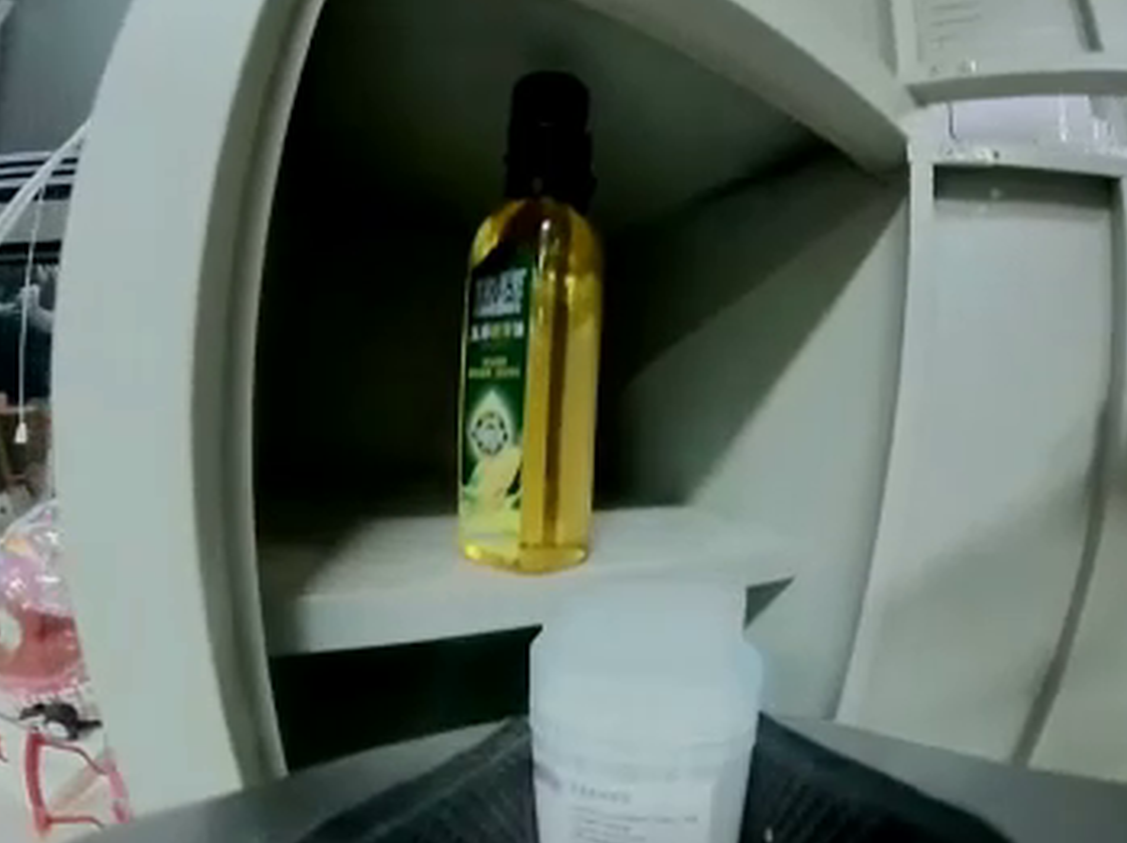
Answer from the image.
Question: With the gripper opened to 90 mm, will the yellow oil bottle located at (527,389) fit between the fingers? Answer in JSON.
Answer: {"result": true}

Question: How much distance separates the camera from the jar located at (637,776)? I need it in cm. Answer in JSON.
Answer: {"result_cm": 7.6}

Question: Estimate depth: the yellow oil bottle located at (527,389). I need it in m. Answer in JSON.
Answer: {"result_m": 0.177}

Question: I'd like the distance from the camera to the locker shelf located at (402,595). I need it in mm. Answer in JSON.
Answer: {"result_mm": 157}

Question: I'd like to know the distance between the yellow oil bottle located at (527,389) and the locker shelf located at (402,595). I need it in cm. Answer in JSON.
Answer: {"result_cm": 8.7}

